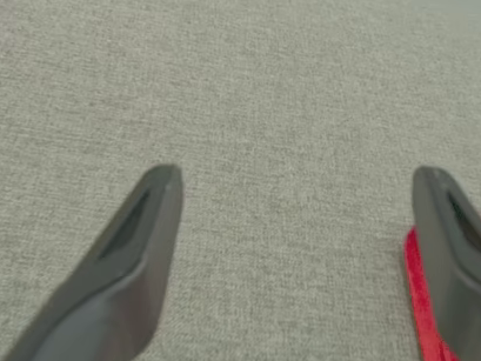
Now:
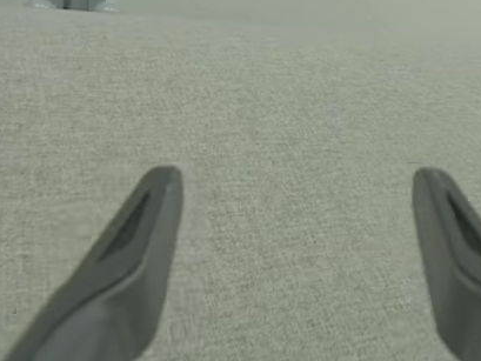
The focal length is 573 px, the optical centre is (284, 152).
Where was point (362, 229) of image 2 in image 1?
out of view
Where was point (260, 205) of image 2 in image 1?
out of view
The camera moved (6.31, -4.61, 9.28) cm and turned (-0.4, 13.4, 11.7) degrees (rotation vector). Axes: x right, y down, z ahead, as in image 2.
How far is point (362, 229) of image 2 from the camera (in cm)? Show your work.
In image 1: out of view, so can't triangulate
Depth ≈ 22.7 cm
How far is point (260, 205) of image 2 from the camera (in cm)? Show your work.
In image 1: out of view, so can't triangulate
Depth ≈ 22.4 cm
